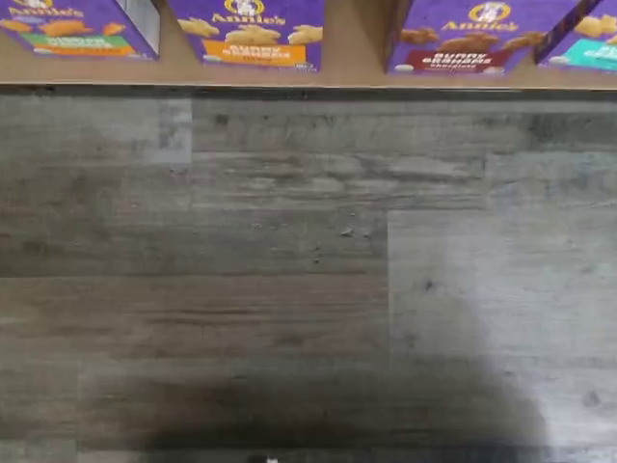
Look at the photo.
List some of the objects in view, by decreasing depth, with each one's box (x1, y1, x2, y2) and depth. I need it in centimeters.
1. purple snack box: [537, 0, 617, 72]; 59.3 cm
2. purple snack box: [0, 0, 160, 60]; 57.7 cm
3. purple snack box: [169, 0, 325, 71]; 56.0 cm
4. purple snack box: [388, 0, 578, 75]; 55.9 cm

